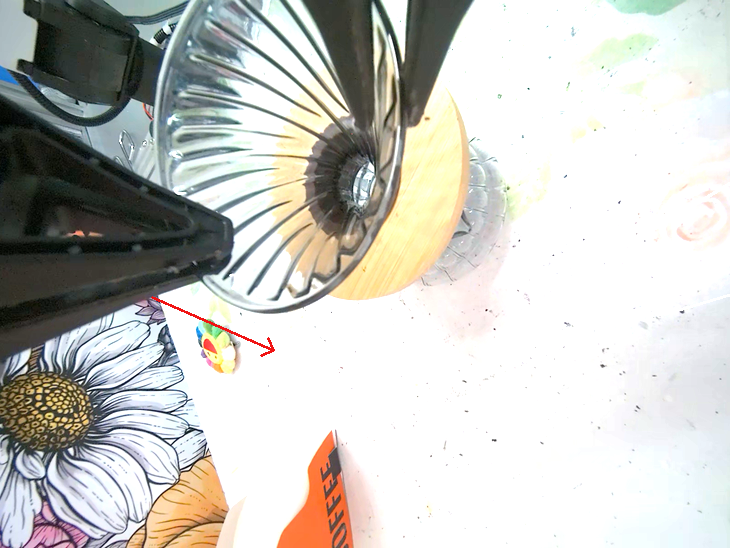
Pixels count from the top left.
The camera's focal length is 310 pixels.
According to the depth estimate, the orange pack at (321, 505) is 27.9 centimetres from the camera.
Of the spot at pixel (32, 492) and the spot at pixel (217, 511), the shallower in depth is the spot at pixel (32, 492).
